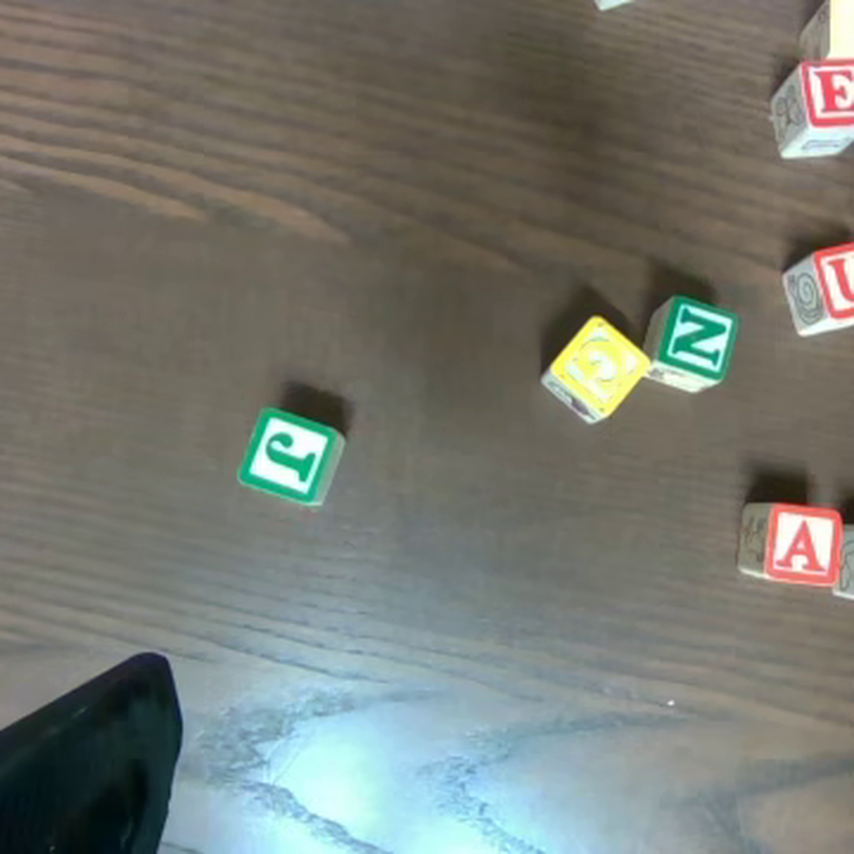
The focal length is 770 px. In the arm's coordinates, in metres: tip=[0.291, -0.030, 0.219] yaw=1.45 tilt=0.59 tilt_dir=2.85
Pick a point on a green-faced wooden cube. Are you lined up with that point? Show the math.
Green-faced wooden cube: pixel (295, 451)
Where the gripper would land: (445, 575)
Offset right in the image ≈ -0.058 m
Offset up in the image ≈ 0.048 m
Image right, in the arm's axes = (cos(yaw), sin(yaw)) = (cos(1.45), sin(1.45)) = (0.121, 0.993)
Image up, in the arm's axes = (-sin(yaw), cos(yaw)) = (-0.993, 0.121)
Move = offset right × image right + offset up × image up = -0.058 × (0.121, 0.993) + 0.048 × (-0.993, 0.121) = (-0.055, -0.052) m
Target = tip + move = (0.291, -0.030) + (-0.055, -0.052) = (0.236, -0.082) m
Distance to move = √((-0.055)² + (-0.052)²) = 0.076 m
Lined up (within 0.02 m)? 0.076 ≥ 0.02, so no
